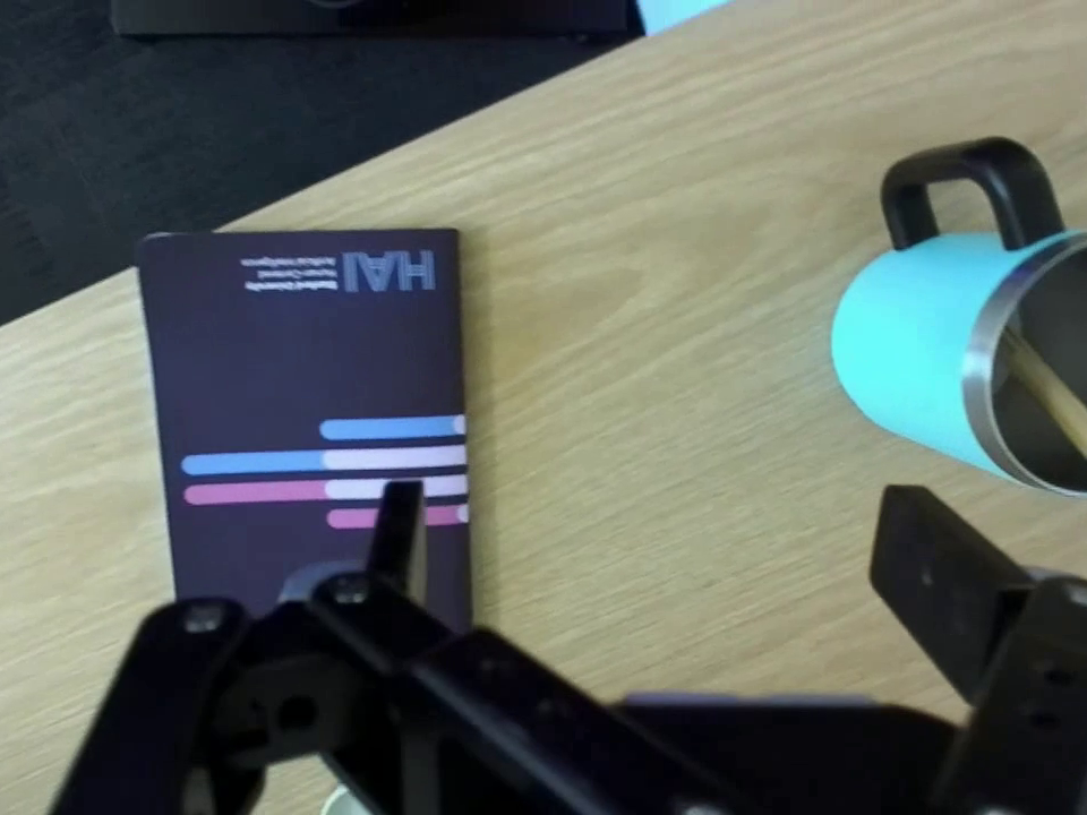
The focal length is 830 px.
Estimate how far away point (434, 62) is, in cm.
110.8
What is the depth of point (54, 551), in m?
0.386
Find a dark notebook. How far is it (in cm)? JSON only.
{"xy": [301, 318], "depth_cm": 35.8}
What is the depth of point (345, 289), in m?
0.357
